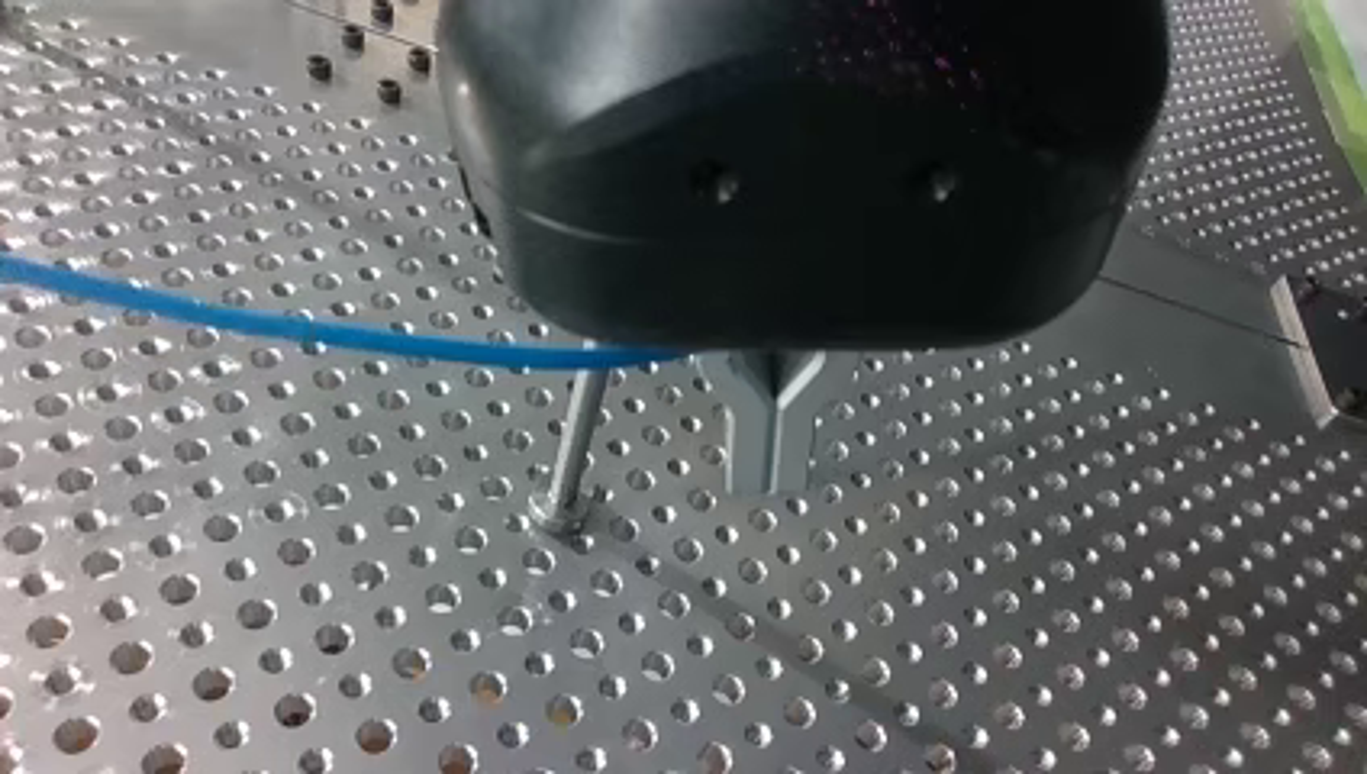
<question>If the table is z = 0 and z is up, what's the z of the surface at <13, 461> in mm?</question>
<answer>0 millimetres</answer>
